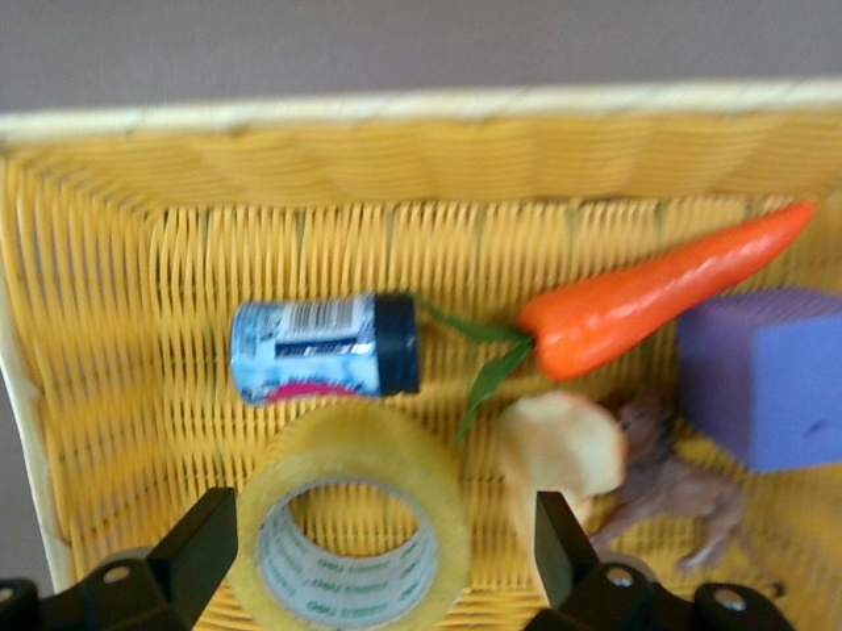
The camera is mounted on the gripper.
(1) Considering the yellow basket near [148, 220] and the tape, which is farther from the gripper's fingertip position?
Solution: the yellow basket
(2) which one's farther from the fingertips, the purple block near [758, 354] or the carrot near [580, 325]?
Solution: the purple block
